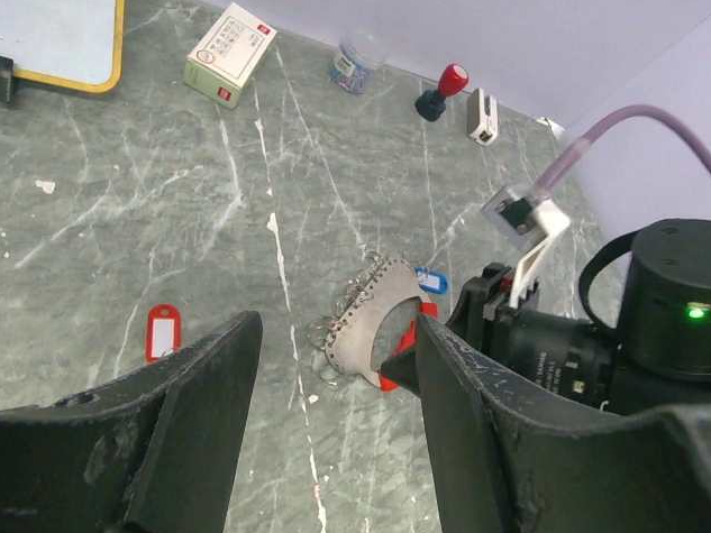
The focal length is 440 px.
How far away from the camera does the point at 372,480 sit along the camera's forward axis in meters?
0.348

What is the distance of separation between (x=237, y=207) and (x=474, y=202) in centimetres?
33.2

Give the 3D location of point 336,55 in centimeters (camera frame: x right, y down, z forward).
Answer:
(-2.4, -26.2, 54.5)

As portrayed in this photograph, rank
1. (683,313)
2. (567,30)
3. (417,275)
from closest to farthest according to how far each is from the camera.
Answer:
1. (683,313)
2. (417,275)
3. (567,30)

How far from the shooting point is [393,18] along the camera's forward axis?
0.603 meters

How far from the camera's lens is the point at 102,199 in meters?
0.341

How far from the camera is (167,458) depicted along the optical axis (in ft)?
0.257

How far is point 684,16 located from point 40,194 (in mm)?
887

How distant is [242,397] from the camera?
0.411ft

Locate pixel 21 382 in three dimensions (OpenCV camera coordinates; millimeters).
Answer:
(-204, 71, 265)

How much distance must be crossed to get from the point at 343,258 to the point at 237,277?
111 millimetres

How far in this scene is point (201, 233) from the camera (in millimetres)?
371

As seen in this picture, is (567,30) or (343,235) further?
(567,30)

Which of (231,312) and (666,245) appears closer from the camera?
(666,245)

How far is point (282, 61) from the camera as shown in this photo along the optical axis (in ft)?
1.729

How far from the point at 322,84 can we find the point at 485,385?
52.6 cm

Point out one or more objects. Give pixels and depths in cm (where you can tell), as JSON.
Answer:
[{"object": "table", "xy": [131, 222], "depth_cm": 34.5}, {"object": "keyring", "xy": [362, 323]}, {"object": "blue-headed key", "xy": [431, 282], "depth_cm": 48.2}]

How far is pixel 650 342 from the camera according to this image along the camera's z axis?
8.15 inches
